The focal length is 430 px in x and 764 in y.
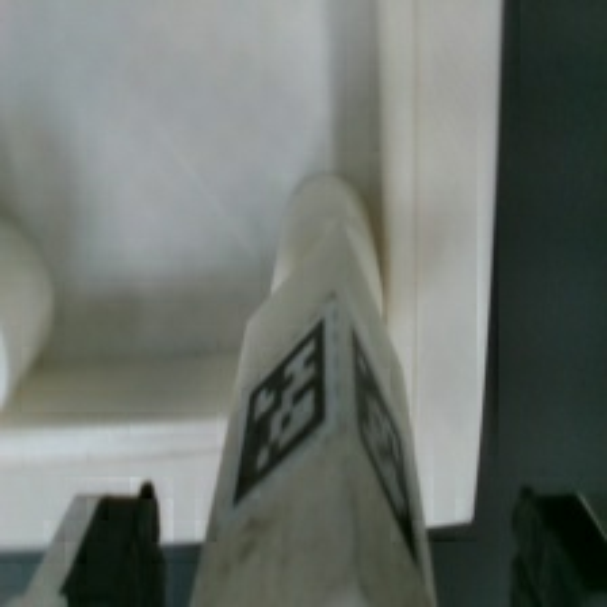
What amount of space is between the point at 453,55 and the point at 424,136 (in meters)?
0.013

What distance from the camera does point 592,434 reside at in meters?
0.165

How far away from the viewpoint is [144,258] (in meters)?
0.149

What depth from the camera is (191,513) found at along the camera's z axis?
14.1cm

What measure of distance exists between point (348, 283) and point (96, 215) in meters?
0.097

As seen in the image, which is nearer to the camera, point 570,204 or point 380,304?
point 380,304

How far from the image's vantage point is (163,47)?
133 millimetres

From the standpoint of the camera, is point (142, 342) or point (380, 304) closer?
point (380, 304)

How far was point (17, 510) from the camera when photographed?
5.66 inches

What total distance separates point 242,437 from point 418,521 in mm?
37

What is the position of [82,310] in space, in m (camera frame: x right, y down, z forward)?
(-0.081, 0.002, 0.154)

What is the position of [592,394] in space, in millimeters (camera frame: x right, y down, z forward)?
(107, 20, 161)

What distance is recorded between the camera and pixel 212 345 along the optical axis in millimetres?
155

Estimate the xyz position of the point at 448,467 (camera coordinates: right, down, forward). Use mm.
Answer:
(45, 30, 136)

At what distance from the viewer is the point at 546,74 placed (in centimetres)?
13.4

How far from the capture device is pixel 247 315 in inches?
6.00

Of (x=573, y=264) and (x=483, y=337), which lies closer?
(x=483, y=337)

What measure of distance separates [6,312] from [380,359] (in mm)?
116

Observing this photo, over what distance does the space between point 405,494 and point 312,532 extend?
2.7 cm

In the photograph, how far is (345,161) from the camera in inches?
5.50
